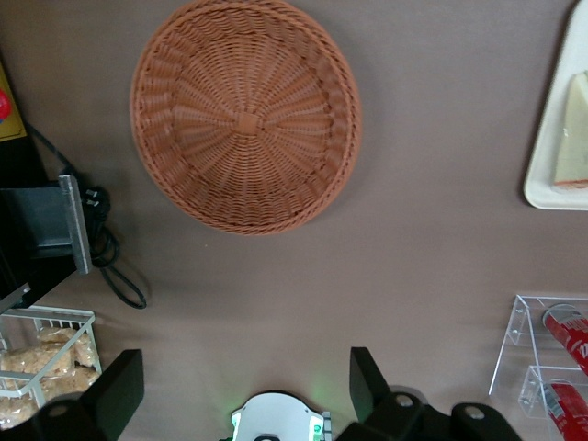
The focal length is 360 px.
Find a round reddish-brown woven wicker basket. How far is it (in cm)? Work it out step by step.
Location: (245, 112)
Edge pixels: (131, 117), (360, 117)
Size in pixels = 360 - 131 = 229 px
Physical size: about 28.8 cm
Depth = focal length * physical size / size in pixels = 360 * 28.8 / 229 = 45.3 cm
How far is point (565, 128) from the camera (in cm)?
45.3
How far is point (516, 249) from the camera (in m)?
0.532
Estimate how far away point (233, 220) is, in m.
0.506
